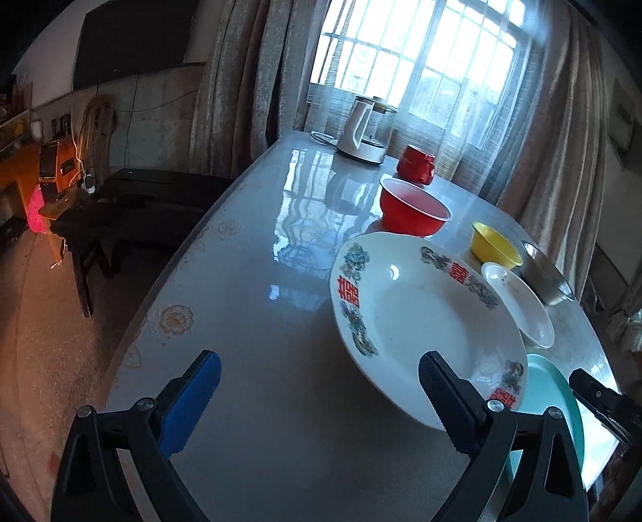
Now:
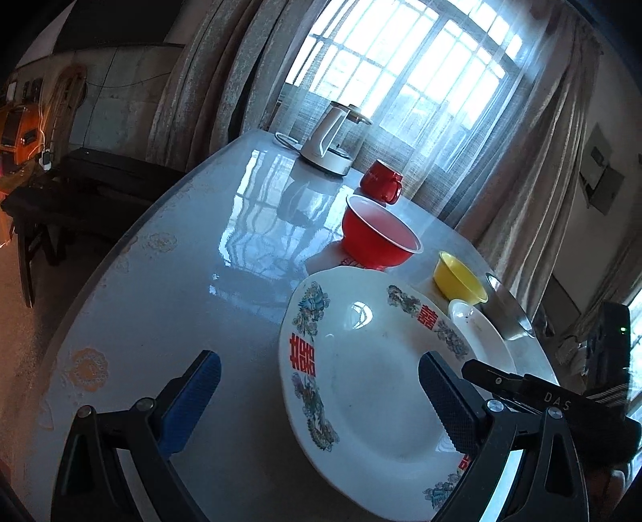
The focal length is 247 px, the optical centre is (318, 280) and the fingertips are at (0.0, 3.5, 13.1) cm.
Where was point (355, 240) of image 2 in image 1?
[392, 215]
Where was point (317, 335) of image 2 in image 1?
[360, 281]
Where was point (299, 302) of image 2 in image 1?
[344, 255]
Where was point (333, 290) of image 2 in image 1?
[372, 249]
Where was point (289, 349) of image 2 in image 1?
[338, 285]
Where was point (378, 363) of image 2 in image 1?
[415, 309]
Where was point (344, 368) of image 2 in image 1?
[384, 310]
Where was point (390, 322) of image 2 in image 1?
[425, 277]
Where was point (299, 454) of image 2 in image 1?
[348, 364]
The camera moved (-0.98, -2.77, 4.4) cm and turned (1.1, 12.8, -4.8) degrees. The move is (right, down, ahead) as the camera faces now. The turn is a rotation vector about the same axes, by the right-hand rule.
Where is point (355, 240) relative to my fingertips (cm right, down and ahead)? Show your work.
Match in image 1: (392, 215)
Lens distortion: too large to triangulate
Depth by eye ≈ 27.5 cm
Right of the camera = (x − centre x) × depth / focal length = (355 − 318) × 27.5 / 247 = 4.1 cm
Down from the camera = (y − centre y) × depth / focal length = (240 − 280) × 27.5 / 247 = -4.5 cm
Offset = (right, down, depth) − fingertips = (4.1, -4.5, 27.5) − (0.0, 3.5, 13.1) = (4.1, -8.0, 14.4) cm
Is that point where the fingertips would close? no
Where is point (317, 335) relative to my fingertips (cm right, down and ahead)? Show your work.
Match in image 1: (360, 281)
Lens distortion: small
With the camera's turn undone = (360, 281) rotated by (-1.1, -12.8, 4.8) degrees = (304, 287)
Disparity in y = 287 − 335 = -48 px
Pixels from centre = 287 − 280 = 7 px
Depth = (focal length × move down − pixels from centre × move ahead) / disparity = (247 × (-2.77) − 7 × 4.4) / (-48) = (-684.19 − 30.8) / (-48) = -714.99 / (-48) = 14.9 cm
Right of the camera = (x − centre x) × depth / focal length = (317 − 318) × 14.9 / 247 = -0.1 cm
Down from the camera = (y − centre y) × depth / focal length = (335 − 280) × 14.9 / 247 = 3.3 cm
Offset = (right, down, depth) − fingertips = (-0.1, 3.3, 14.9) − (0.0, 3.5, 13.1) = (-0.1, -0.2, 1.8) cm
Is that point where the fingertips would close? no
